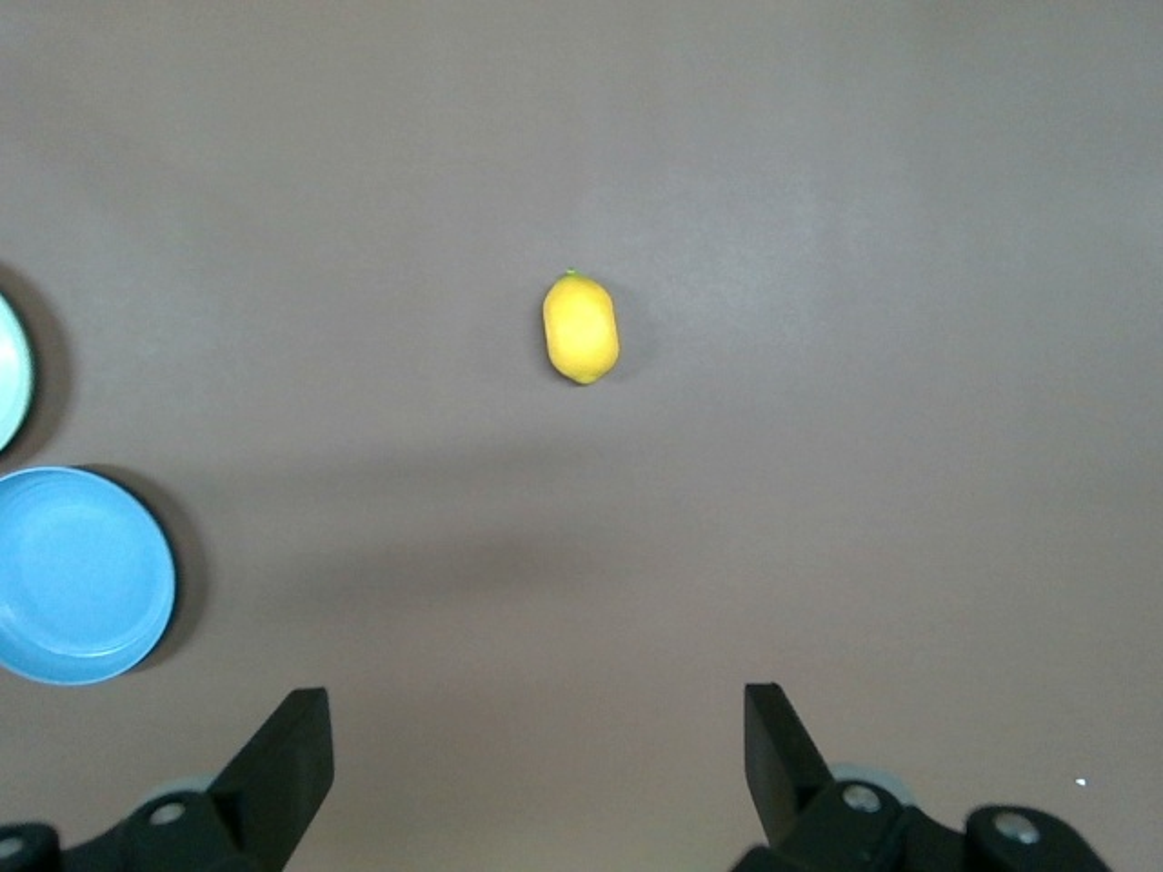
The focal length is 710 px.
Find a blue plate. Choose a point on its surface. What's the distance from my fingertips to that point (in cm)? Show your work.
Where the fingertips would meet: at (539, 694), depth ≈ 16.4 cm
Blue plate: at (73, 573), depth ≈ 63.7 cm
Forward = object depth - fingertip depth = 63.7 - 16.4 = 47.3 cm
Right of the fingertips ≈ -45.8 cm
Down from the fingertips ≈ 6.3 cm
Distance = √(forward² + right² + down²) = √(47.3² + (-45.8)² + 6.3²) = 66.1 cm
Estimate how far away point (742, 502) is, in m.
0.621
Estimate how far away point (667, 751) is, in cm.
65.4
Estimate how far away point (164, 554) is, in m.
0.626
